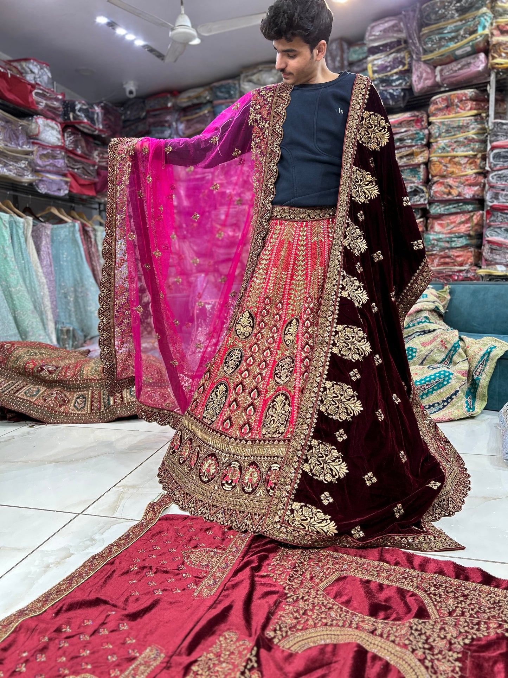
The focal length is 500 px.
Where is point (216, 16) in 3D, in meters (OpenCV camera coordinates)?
(-0.31, -2.70, 4.16)

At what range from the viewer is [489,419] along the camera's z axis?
253 cm

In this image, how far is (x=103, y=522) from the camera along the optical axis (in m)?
1.48

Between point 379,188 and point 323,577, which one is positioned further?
point 379,188

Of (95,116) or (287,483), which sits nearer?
(287,483)

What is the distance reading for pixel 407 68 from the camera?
405 centimetres

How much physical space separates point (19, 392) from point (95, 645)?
200 cm

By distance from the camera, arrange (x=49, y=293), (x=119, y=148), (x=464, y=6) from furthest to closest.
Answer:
(x=49, y=293) > (x=464, y=6) > (x=119, y=148)

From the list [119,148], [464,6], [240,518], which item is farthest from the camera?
[464,6]

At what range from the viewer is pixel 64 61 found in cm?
491

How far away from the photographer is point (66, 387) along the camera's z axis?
2.70 m

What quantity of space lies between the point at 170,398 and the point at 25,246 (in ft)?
9.43

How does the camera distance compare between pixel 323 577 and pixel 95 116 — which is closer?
pixel 323 577

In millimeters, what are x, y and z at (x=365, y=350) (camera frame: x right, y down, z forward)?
(330, 33, 1466)

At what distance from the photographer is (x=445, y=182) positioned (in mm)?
4031

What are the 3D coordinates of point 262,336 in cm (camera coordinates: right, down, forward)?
(3, -1, 158)

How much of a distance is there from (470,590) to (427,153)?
12.5 feet

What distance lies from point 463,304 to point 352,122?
2175 mm

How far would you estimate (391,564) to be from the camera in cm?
122

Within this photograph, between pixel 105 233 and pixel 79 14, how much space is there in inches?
126

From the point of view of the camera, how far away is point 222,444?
151cm

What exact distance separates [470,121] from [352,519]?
3684 mm

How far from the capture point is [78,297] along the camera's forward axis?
469 cm
